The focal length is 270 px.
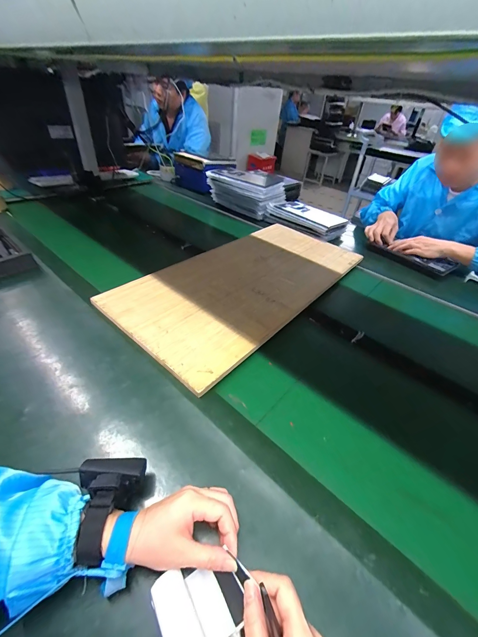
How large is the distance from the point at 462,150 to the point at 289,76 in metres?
0.529

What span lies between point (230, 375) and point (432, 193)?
3.308 feet

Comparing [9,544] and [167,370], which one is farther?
[167,370]

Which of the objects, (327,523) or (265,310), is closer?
(327,523)

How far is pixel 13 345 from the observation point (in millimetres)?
505

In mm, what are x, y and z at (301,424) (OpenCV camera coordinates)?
(98, 167, 419)

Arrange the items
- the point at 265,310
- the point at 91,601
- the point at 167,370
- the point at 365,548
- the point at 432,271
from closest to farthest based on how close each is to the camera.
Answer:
the point at 91,601 < the point at 365,548 < the point at 167,370 < the point at 265,310 < the point at 432,271

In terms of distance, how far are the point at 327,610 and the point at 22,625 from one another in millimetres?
295

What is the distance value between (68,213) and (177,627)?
1352mm

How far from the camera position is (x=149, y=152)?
4.625ft

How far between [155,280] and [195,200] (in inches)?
28.32

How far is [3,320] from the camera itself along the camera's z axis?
0.552 meters

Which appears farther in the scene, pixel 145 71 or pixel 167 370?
pixel 145 71

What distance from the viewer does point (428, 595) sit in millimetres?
280

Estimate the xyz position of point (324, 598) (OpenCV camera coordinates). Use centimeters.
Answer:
(8.8, 28.9, 27.5)

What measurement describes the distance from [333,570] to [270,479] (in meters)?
0.106

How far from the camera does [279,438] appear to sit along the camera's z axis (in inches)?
15.73

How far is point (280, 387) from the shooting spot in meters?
0.473

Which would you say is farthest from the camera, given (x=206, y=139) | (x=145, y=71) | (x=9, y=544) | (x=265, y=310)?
(x=206, y=139)

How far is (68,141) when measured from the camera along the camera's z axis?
1.123 metres

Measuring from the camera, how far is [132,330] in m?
0.515

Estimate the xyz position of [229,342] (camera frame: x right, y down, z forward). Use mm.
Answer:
(-17, 46, 515)

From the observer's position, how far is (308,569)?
29.0 centimetres
